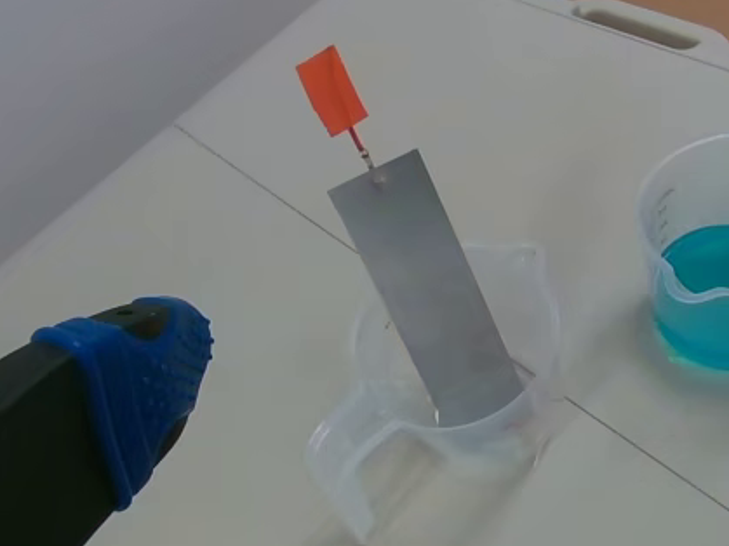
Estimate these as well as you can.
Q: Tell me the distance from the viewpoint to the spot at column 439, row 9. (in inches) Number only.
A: 23.1
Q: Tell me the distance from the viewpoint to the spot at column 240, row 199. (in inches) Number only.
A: 20.7
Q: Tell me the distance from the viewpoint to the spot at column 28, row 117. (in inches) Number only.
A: 26.3
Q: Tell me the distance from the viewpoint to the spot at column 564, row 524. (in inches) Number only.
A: 12.4
